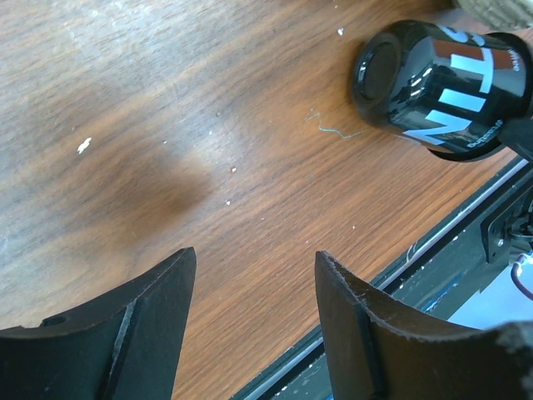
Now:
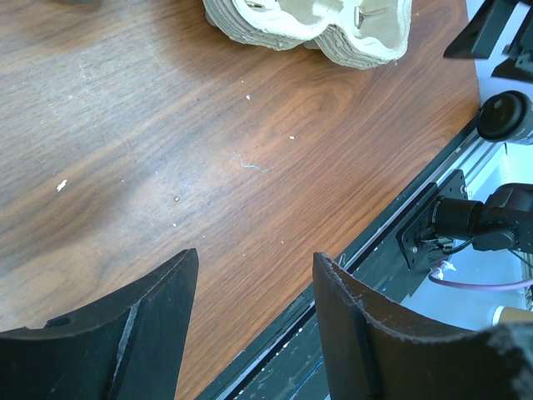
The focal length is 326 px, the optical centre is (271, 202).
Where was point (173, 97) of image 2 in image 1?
[241, 23]
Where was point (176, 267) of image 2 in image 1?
on the gripper
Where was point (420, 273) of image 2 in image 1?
[497, 268]
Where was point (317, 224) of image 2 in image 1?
[397, 207]
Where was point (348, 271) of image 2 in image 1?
[416, 263]
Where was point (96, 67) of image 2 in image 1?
out of view
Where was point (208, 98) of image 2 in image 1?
[288, 30]
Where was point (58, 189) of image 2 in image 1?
[79, 151]
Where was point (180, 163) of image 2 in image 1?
[242, 122]
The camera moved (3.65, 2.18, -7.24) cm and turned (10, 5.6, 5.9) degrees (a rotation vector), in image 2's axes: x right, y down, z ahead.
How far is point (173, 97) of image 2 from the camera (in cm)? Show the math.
Match in image 1: (241, 23)
Lens distortion: small
Without the rotation = (241, 23) rotated by (-10, -5.6, -5.9) degrees = (197, 94)
Disparity in x = 197 - 173 = 24 px
Pixels from centre = 197 - 271 = -74 px
Depth = (focal length * move right - pixels from centre * move ahead) / disparity = (326 * 3.65 - (-74) * (-7.24)) / 24 = (1189.9 - 535.76) / 24 = 654.14 / 24 = 27.3 cm
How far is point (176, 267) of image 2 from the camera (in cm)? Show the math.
Match in image 1: it moves with the camera, so can't triangulate
Depth: about 11.5 cm
